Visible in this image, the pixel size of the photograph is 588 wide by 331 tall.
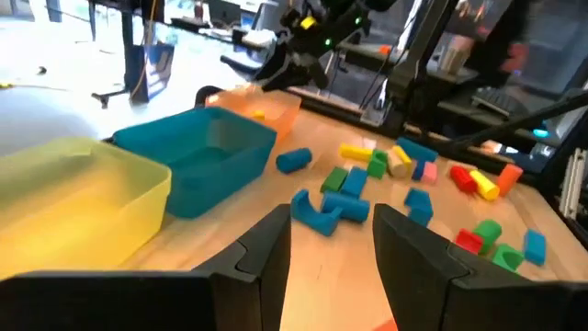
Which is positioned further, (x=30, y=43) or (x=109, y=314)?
(x=30, y=43)

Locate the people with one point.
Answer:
(515,60)

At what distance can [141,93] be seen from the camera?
269.6cm

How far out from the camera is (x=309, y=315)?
268mm

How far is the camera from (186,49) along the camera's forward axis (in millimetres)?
3371

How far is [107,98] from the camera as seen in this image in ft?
8.295

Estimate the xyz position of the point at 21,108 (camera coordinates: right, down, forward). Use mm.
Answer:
(-1947, -430, 2085)

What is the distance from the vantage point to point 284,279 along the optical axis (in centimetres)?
8.9

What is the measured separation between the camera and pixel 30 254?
0.845 ft

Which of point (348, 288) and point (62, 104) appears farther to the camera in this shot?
point (62, 104)

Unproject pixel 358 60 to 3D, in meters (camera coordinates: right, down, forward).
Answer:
(0.227, -0.397, 1.085)

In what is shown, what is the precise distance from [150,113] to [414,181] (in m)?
2.520

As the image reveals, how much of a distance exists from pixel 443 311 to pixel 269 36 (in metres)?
2.150

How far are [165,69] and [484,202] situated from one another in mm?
3017

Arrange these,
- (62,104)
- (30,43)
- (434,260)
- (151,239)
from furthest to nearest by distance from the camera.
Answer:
(30,43)
(62,104)
(151,239)
(434,260)

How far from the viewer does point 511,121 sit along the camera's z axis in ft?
2.158

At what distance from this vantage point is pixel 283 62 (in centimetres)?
52.9

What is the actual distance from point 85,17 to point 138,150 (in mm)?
4406
